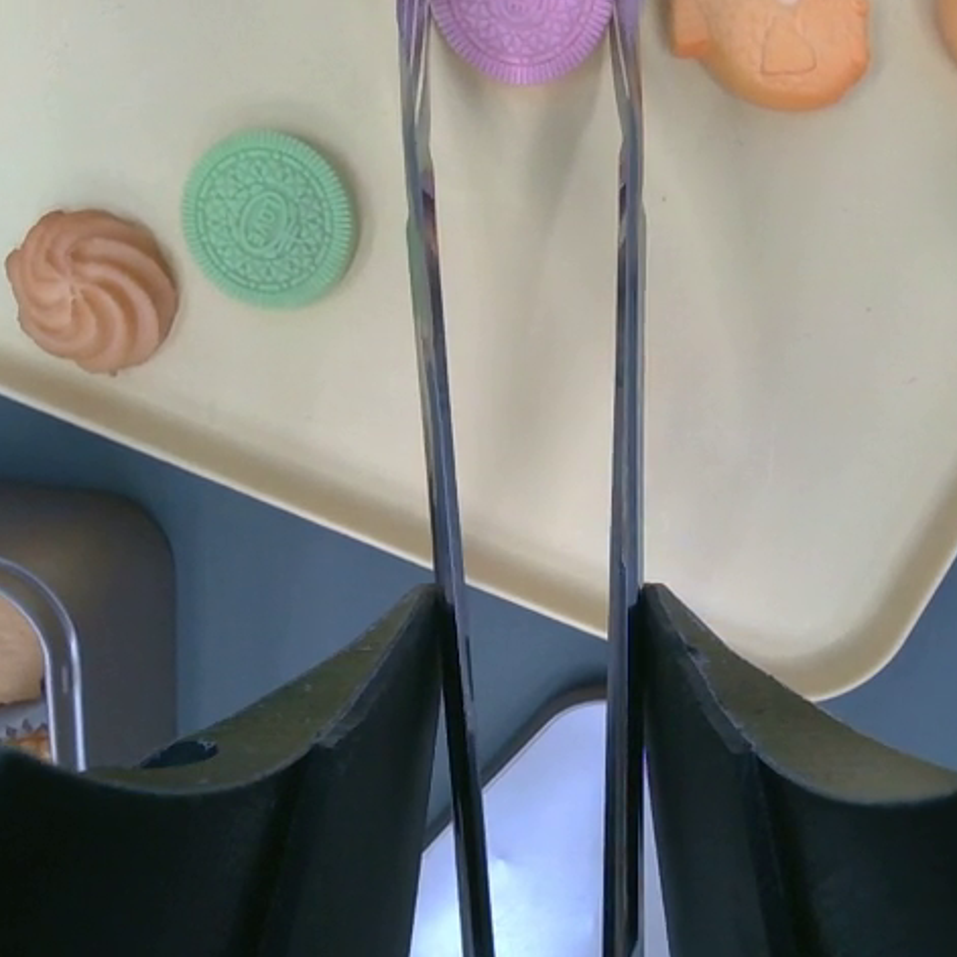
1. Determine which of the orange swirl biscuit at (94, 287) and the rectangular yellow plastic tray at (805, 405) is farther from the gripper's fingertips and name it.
the orange swirl biscuit
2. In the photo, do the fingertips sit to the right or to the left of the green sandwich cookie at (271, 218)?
right
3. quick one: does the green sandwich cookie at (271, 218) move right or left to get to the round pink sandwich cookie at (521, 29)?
right
